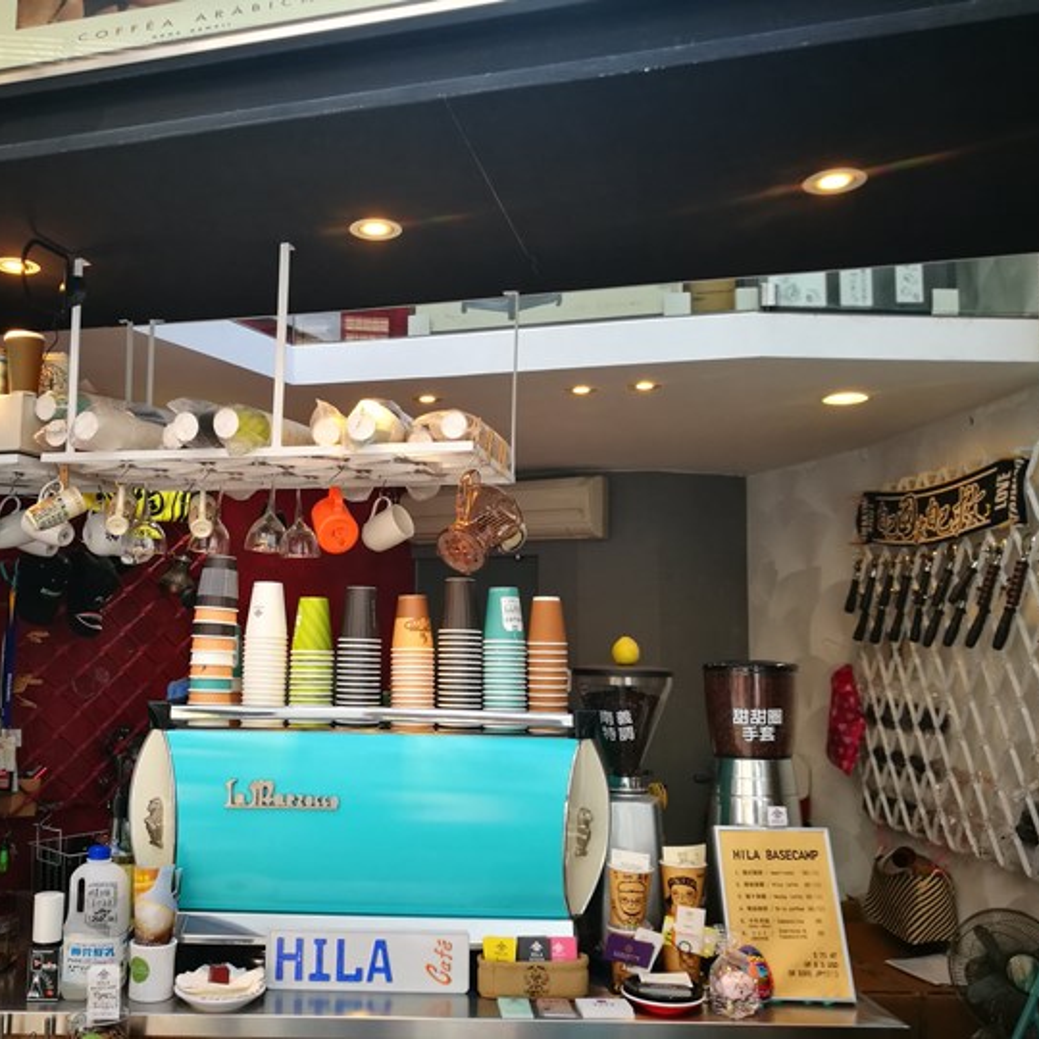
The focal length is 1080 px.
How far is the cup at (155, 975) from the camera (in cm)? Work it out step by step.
Edges: (152, 944), (152, 1003)
Actual span ≈ 10.7 cm
Apparent span = 1003 − 944 = 59 px
Distance = focal length × actual span / apparent span = 1080 × 10.7 / 59 = 195.9 cm
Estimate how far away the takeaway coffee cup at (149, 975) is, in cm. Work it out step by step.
Edges: (152, 944), (152, 1003)
Actual span ≈ 10.7 cm
Apparent span = 1003 − 944 = 59 px
Distance = focal length × actual span / apparent span = 1080 × 10.7 / 59 = 195.9 cm
